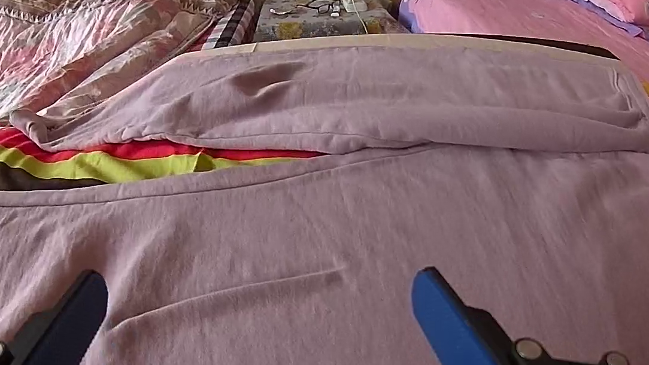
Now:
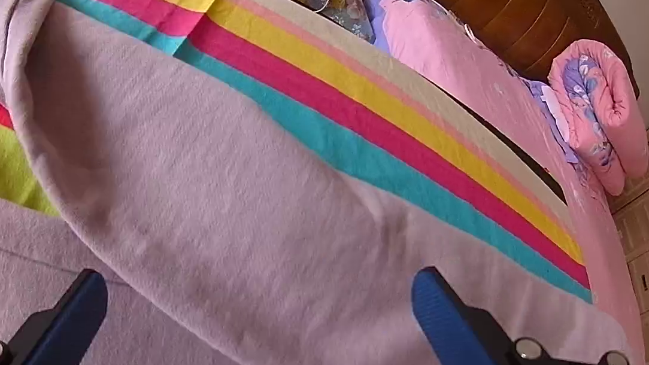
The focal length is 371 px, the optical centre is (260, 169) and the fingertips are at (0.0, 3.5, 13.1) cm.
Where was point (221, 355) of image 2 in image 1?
[291, 206]
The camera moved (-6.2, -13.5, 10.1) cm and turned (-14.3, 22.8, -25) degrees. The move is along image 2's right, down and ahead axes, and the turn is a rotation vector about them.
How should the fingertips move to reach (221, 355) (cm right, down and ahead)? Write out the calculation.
Same point in image 1: (291, 206)
Lens distortion: noticeable, but triangulation still works here
Corrected for the turn = (291, 206) rotated by (14.3, -22.8, 25) degrees = (144, 91)
Parallax in y = 91 - 355 = -264 px
Pixels from centre = 91 - 169 = -78 px
Depth = (focal length × move down - pixels from centre × move ahead) / parallax = (371 × (-13.5) - (-78) × 10.1) / (-264) = (-5008.5 - (-787.8)) / (-264) = -4220.7 / (-264) = 16.0 cm
Right of the camera ≈ -1.9 cm
Down from the camera ≈ 8.8 cm
Offset = (right, down, depth) - fingertips = (-1.9, 8.8, 16.0) - (0.0, 3.5, 13.1) = (-1.9, 5.3, 2.9) cm
Between the fingers? no
